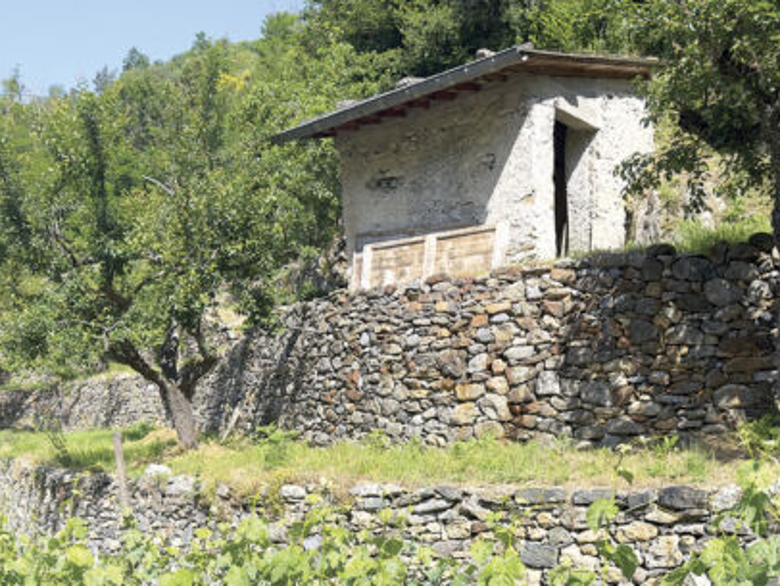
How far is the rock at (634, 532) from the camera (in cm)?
662.1
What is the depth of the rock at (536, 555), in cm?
694.5
